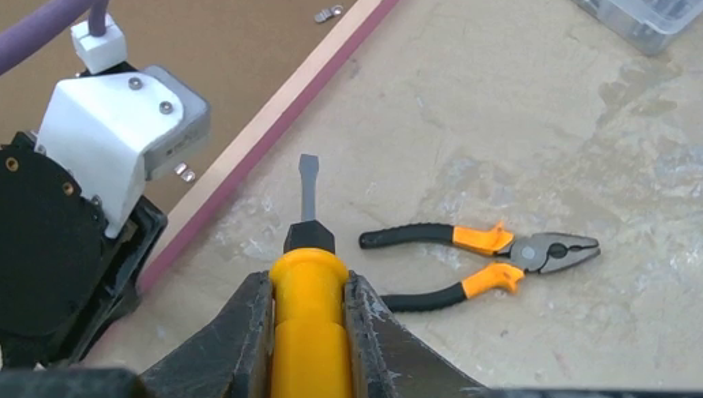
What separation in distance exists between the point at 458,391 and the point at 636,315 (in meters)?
0.32

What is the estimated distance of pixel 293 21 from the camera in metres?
0.45

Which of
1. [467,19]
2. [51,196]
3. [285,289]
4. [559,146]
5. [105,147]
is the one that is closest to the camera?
[285,289]

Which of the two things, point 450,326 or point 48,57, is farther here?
point 48,57

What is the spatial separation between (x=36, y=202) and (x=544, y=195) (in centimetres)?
30.4

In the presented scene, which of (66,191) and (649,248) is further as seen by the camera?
(649,248)

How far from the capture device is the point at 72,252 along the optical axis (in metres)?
0.18

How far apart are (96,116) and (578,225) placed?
0.941ft

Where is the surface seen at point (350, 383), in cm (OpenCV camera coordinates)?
(0.0, 3.3, 10.7)

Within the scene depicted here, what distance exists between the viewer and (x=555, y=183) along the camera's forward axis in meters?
0.39

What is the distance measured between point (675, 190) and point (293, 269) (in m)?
0.33

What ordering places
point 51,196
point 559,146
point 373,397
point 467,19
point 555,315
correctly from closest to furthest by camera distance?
point 373,397, point 51,196, point 555,315, point 559,146, point 467,19

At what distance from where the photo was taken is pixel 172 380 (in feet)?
0.26

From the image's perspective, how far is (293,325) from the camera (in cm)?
11.6

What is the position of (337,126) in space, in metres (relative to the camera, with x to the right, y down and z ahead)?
(-0.011, -0.052, 0.420)

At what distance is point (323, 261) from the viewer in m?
0.13

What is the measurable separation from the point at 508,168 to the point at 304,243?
27.8 cm

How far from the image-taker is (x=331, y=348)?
0.366 ft

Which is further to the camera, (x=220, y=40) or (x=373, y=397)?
(x=220, y=40)

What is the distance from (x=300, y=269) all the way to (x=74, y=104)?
16.7cm

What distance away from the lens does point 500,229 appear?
365mm

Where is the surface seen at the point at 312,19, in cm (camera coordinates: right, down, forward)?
(-3.0, -13.7, 45.0)

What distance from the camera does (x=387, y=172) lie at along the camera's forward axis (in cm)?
40.3
